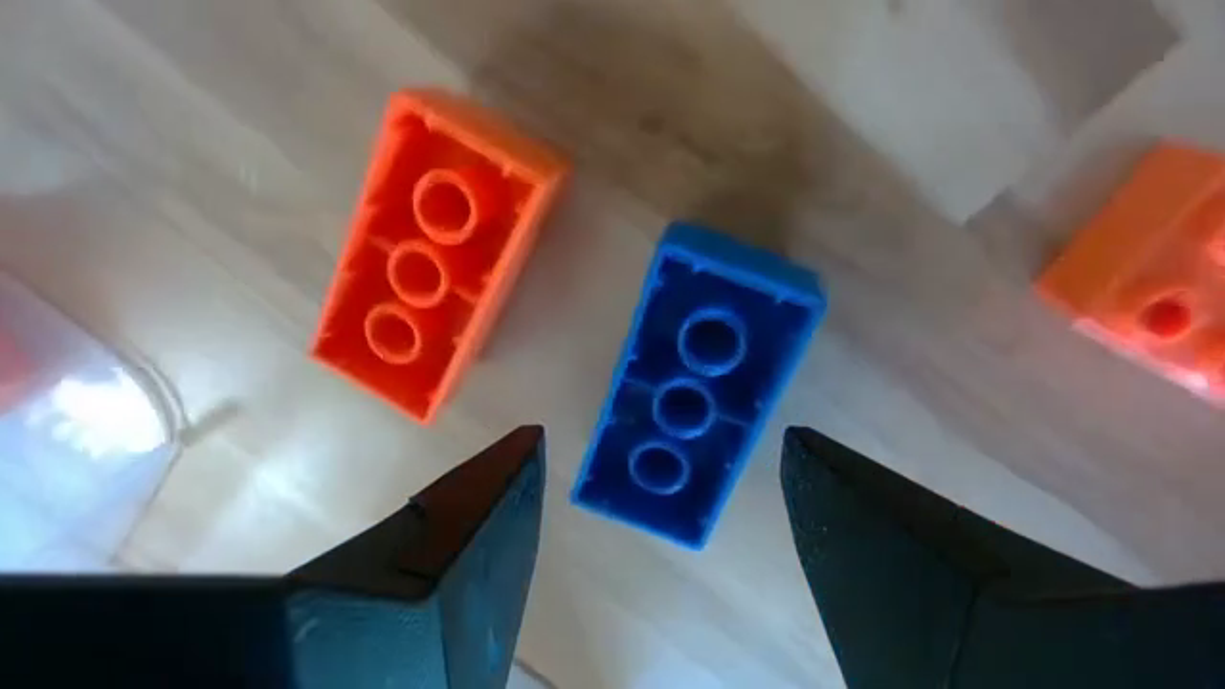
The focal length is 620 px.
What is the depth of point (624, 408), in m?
0.131
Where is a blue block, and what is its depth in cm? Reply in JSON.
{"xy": [730, 312], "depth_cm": 11.7}
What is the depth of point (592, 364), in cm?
15.1
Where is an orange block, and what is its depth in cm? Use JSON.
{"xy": [462, 178], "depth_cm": 11.6}
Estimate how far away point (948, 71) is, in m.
0.111
